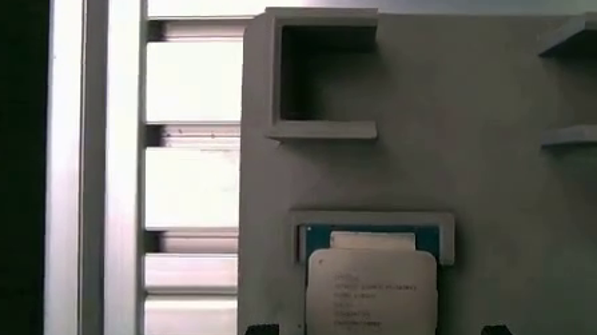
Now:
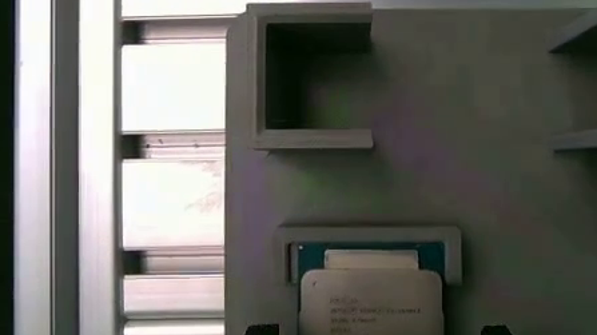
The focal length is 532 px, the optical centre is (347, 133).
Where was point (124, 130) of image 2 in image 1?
[148, 120]
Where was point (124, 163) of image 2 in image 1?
[148, 151]
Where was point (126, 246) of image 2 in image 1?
[148, 227]
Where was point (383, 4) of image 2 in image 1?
[389, 9]
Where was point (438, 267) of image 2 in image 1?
[433, 249]
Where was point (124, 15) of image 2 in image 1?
[150, 15]
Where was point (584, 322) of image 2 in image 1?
[566, 303]
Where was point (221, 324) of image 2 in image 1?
[234, 300]
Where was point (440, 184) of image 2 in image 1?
[436, 175]
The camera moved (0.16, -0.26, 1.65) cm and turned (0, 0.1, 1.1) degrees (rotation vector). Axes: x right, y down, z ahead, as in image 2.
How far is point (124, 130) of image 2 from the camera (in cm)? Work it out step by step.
Same point in image 1: (148, 120)
Lens distortion: small
Corrected for the turn = (148, 120) rotated by (0, -0.1, -1.1) degrees = (147, 124)
Disparity in x = 147 - 124 = 23 px
Pixels from centre = 147 - 347 = -200 px
Depth = (focal length * move right - pixels from centre * move ahead) / disparity = (532 * 0.16 - (-200) * 1.65) / 23 = (85.12 - (-330)) / 23 = 415.12 / 23 = 18.0 cm
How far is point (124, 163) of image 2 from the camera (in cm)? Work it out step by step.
Same point in image 1: (148, 151)
Lens distortion: small
Corrected for the turn = (148, 151) rotated by (0, -0.1, -1.1) degrees = (147, 155)
Disparity in x = 147 - 124 = 23 px
Pixels from centre = 147 - 347 = -200 px
Depth = (focal length * move right - pixels from centre * move ahead) / disparity = (532 * 0.16 - (-200) * 1.65) / 23 = (85.12 - (-330)) / 23 = 415.12 / 23 = 18.0 cm
